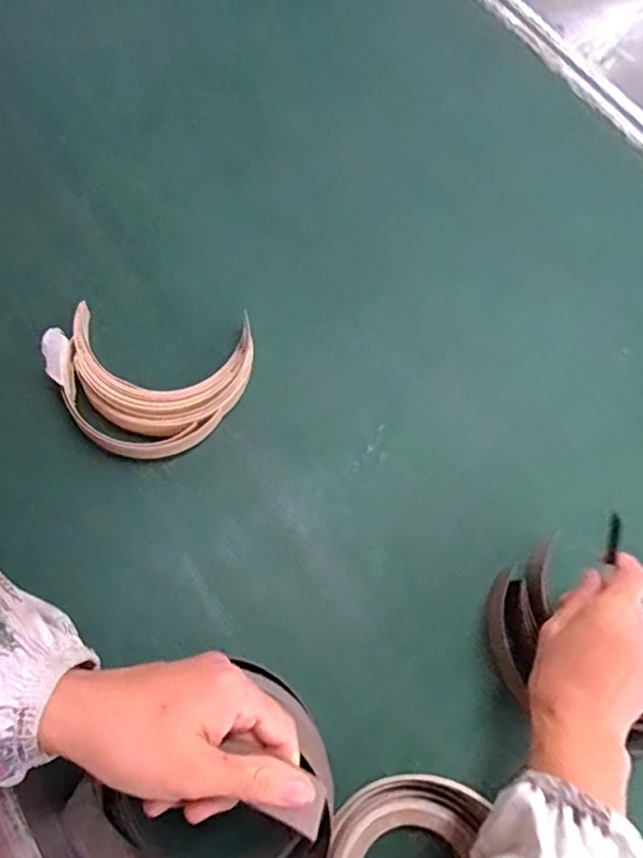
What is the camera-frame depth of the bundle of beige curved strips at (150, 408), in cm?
49.8
